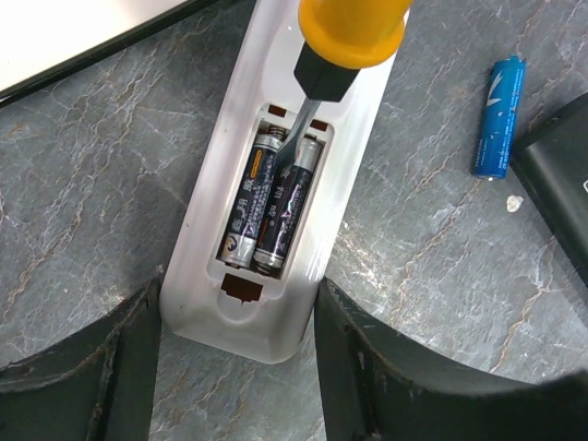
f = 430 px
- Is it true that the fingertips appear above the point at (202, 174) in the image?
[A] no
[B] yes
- A
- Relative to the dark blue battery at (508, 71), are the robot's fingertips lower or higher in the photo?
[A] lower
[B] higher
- A
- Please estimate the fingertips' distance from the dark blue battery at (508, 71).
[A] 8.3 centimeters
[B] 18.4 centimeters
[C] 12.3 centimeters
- C
